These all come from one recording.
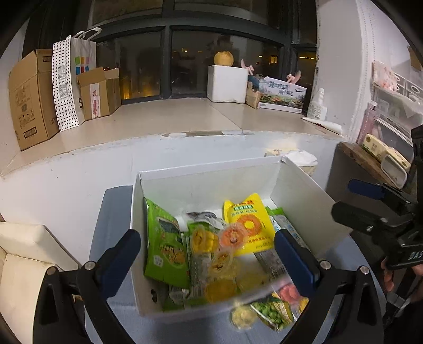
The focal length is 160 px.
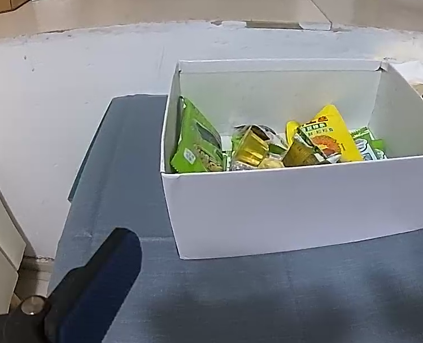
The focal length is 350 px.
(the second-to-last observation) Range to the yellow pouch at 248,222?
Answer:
around 11.1 in
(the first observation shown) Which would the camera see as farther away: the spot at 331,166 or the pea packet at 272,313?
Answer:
the spot at 331,166
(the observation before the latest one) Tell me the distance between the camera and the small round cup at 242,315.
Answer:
around 6.5 in
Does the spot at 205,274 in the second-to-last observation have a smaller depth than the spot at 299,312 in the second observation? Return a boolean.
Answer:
true
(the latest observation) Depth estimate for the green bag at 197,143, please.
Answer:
around 15.3 in
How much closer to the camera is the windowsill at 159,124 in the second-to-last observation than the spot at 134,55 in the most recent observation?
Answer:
5.5 in
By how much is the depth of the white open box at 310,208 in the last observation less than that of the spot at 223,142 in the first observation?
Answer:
3.8 in
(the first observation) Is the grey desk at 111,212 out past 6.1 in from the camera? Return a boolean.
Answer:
true
